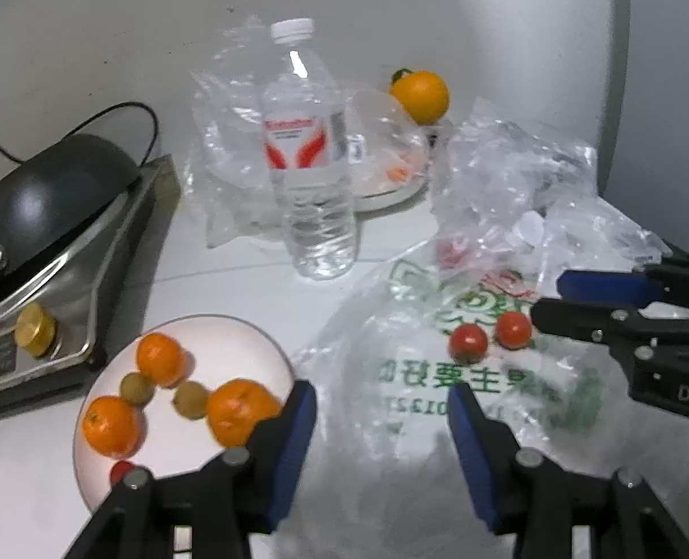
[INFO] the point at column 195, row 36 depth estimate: 42.4 cm
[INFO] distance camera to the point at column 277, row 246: 37.9 cm
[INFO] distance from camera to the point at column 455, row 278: 26.1 cm
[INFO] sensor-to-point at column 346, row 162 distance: 27.4 cm
